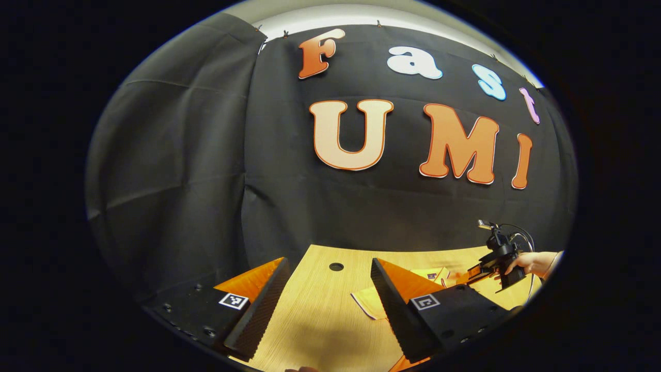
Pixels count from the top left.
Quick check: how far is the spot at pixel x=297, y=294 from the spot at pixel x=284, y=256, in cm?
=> about 35.6 cm
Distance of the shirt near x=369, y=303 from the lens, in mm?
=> about 365 mm
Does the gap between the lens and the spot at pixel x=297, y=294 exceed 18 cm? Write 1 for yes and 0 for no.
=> 1
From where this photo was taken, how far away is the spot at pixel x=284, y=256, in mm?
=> about 728 mm
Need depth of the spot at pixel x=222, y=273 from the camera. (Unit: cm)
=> about 49.8 cm
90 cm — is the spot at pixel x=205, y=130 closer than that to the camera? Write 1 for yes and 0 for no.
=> 1
